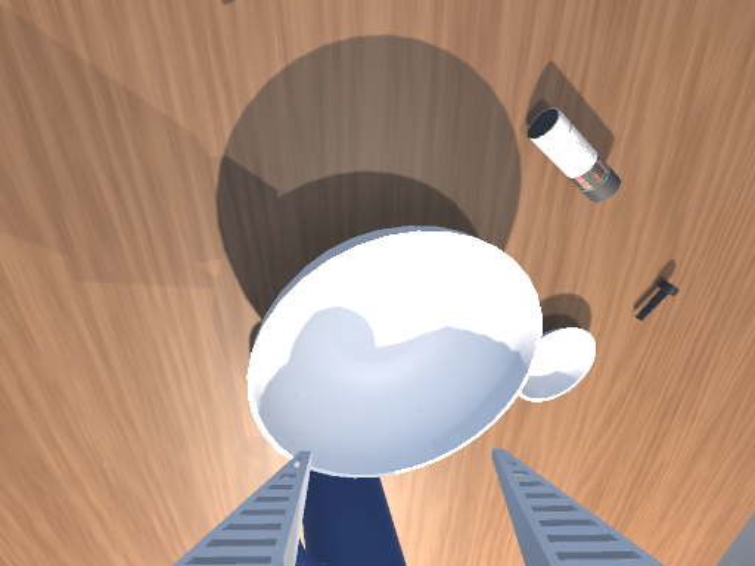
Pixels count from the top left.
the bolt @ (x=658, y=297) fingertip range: 11.2 inches
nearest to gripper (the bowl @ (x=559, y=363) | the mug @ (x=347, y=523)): the mug
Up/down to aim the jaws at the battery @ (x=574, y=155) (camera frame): up
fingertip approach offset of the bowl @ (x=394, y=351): 5.2 inches
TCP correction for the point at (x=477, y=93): 1.8 inches right, 5.8 inches up
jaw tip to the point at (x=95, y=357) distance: 7.8 inches
